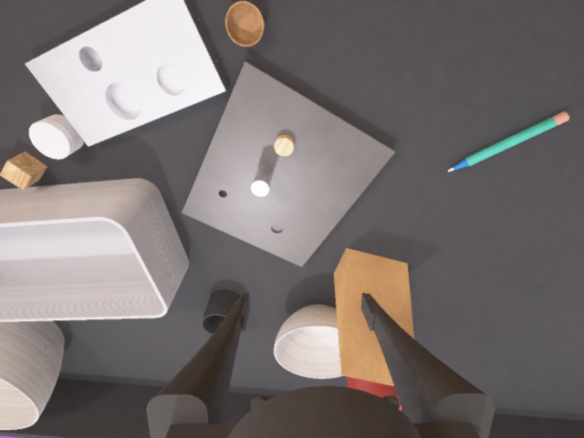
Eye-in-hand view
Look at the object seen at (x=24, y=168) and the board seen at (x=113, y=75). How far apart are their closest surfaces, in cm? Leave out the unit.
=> 7.7
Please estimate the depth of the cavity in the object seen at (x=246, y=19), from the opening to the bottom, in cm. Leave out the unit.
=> 1.3
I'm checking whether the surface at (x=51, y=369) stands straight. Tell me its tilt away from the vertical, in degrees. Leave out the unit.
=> 15
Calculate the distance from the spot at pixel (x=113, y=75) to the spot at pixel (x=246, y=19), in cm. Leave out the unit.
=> 13.4
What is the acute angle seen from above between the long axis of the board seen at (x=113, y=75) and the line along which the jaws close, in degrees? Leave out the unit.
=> 21
